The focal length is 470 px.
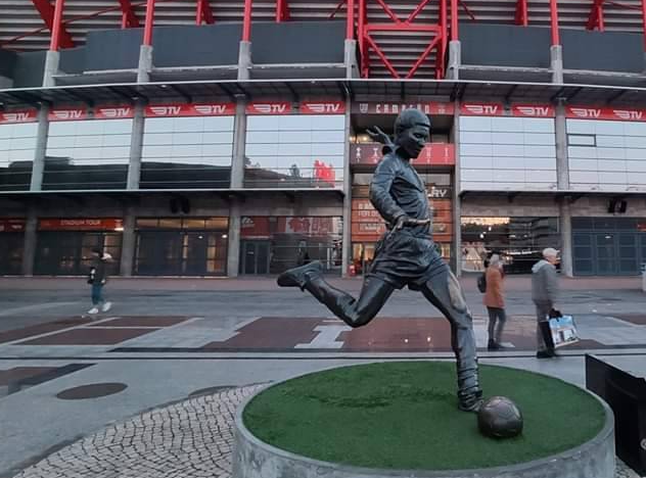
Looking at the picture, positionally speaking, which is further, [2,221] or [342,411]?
[2,221]

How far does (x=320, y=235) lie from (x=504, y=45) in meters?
16.7

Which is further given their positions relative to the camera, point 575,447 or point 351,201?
point 351,201

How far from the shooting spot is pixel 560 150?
2600 cm

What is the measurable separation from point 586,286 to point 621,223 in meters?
5.31

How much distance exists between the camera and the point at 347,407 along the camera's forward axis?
443 cm

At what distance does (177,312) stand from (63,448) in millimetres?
12540

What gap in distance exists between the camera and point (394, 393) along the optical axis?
15.6ft

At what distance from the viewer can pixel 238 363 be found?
907cm

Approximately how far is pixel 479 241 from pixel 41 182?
88.2 ft

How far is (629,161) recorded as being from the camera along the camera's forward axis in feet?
83.9

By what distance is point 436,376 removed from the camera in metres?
5.37

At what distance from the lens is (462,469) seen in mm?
2976

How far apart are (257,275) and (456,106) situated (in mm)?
15661

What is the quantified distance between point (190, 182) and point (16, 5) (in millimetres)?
24266

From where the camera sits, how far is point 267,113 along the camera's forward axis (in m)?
28.9

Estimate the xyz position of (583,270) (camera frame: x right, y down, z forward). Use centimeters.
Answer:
(1577, 197, 2662)

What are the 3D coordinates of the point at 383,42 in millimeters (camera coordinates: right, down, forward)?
(5073, -16281, 37271)

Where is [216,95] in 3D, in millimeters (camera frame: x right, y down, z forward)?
(-6213, -8796, 29517)

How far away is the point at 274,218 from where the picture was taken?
1175 inches

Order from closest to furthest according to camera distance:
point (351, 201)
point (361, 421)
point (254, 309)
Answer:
point (361, 421) → point (254, 309) → point (351, 201)

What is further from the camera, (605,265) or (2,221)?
(2,221)

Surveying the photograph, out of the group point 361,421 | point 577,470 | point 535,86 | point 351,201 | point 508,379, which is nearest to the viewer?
point 577,470
